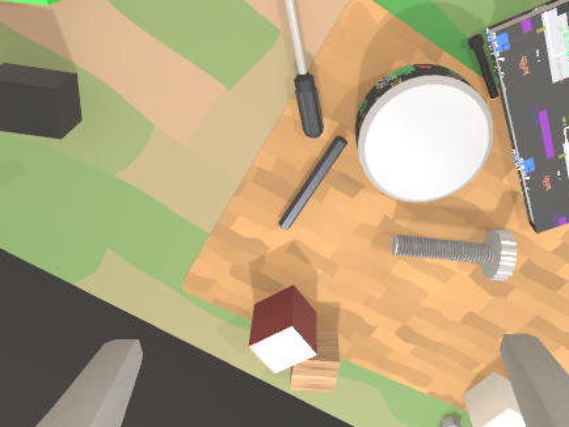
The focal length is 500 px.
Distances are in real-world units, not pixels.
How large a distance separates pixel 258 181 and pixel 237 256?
2.73 inches

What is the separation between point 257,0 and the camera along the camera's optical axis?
30.1cm

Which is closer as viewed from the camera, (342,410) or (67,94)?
(67,94)

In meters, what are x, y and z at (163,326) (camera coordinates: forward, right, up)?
(0.440, -0.105, -0.099)

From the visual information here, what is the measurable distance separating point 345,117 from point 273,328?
0.167 metres

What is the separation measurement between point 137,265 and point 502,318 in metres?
0.315

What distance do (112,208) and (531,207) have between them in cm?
30.8

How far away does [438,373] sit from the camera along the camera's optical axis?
45.9cm

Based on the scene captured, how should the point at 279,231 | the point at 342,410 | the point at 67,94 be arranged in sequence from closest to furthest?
the point at 67,94 < the point at 279,231 < the point at 342,410

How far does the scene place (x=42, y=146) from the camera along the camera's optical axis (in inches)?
14.03

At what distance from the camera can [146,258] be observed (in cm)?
40.2

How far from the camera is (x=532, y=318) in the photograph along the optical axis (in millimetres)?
419

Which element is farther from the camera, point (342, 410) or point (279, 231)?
point (342, 410)

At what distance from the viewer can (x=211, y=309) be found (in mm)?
428

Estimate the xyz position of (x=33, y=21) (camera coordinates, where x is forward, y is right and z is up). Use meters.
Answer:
(0.315, -0.150, 0.115)

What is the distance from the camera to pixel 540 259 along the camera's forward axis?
1.269 ft

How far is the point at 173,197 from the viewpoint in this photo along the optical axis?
1.222ft
